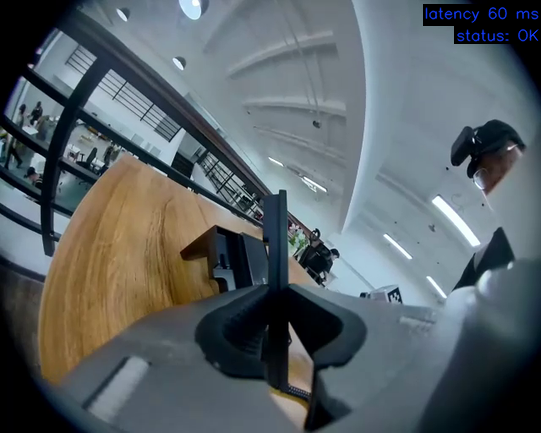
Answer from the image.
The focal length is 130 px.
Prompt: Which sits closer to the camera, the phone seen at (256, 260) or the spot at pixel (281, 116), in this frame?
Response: The phone seen at (256, 260).

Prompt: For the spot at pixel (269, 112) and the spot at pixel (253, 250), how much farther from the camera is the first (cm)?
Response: About 346 cm.

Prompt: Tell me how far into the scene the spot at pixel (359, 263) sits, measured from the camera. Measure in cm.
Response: About 407 cm.

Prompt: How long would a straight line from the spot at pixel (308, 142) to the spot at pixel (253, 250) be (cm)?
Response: About 433 cm.

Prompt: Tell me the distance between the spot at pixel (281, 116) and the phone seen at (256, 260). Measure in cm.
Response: About 469 cm.

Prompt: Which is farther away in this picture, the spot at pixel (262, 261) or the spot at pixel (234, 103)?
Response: The spot at pixel (234, 103).

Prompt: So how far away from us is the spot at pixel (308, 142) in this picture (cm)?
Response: About 360 cm.

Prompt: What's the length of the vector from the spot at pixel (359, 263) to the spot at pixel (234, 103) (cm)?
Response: About 781 cm.

